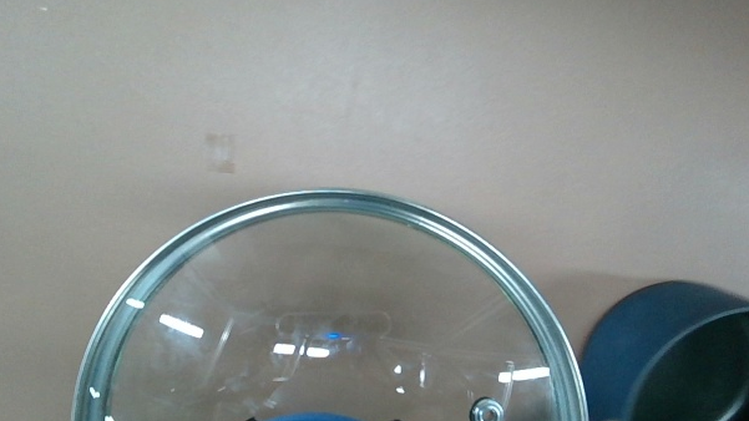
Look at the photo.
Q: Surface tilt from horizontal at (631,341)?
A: 86 degrees.
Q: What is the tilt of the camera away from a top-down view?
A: 9 degrees.
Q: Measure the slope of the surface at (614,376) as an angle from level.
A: 87 degrees.
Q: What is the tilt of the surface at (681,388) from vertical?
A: 83 degrees.
